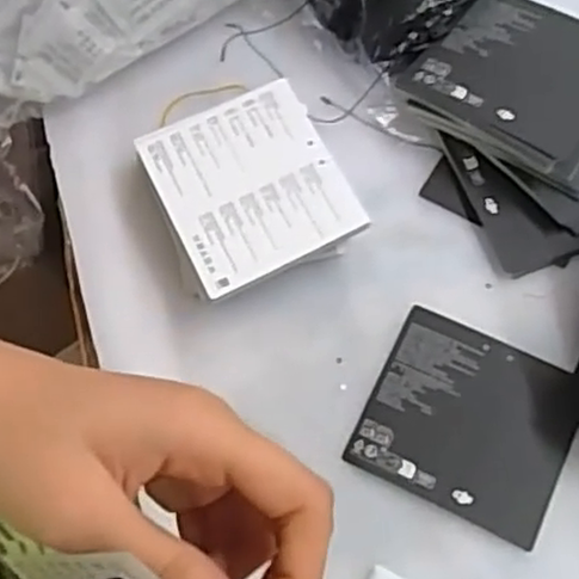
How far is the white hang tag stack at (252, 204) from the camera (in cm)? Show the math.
Endpoints: (175, 239), (339, 166)
Actual size ≈ 9.7 cm
Size in the image = √((339 − 175)² + (239 − 166)²) = 180 px
Focal length ≈ 820 px
Distance = focal length × actual size ÷ size in the image = 820 × 9.7 ÷ 180 = 44.2 cm
